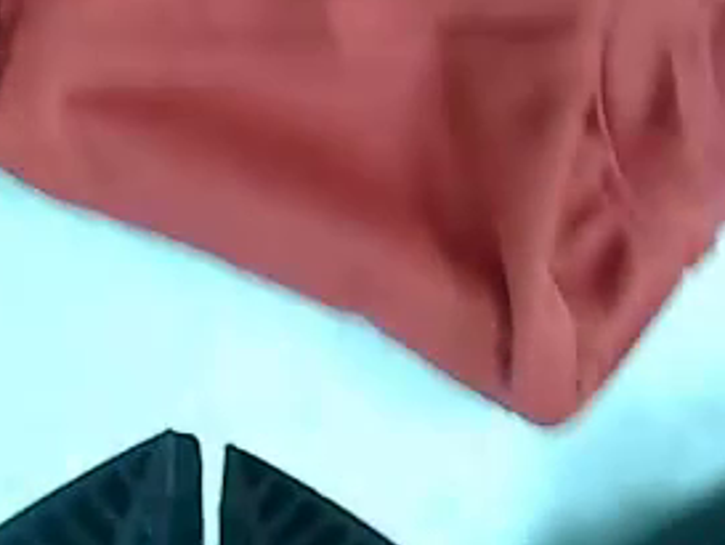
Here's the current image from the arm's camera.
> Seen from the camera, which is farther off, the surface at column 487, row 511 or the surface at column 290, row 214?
the surface at column 487, row 511
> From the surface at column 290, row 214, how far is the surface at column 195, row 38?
38 millimeters
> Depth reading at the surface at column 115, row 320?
245 millimeters
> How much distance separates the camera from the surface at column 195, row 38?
217 millimeters
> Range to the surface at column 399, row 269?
236 millimeters
